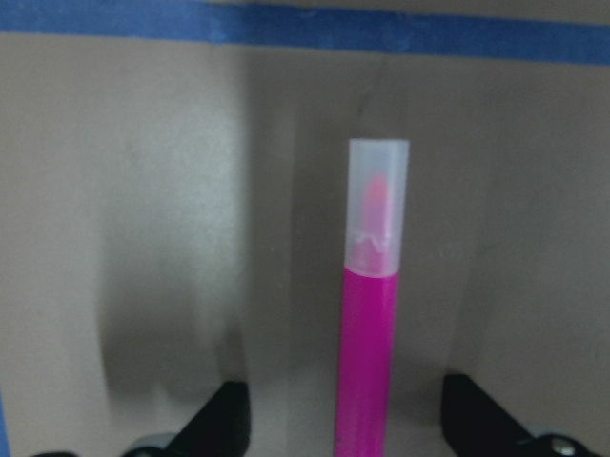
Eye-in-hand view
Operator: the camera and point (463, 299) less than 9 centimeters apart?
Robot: no
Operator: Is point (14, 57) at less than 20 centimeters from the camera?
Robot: yes
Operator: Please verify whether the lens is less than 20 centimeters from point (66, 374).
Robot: yes
